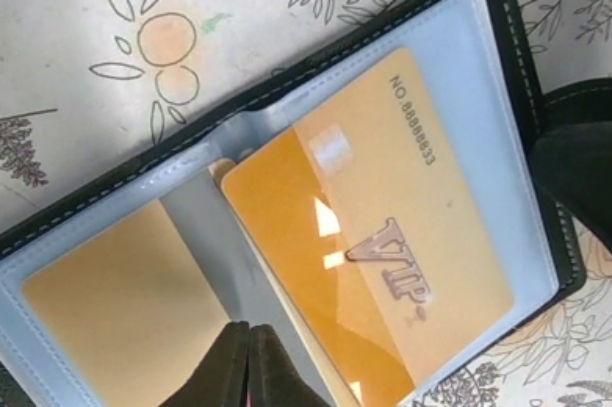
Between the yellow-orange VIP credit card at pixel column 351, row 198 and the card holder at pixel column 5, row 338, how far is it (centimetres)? 8.3 centimeters
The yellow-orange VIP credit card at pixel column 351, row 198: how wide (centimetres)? 5.3 centimeters
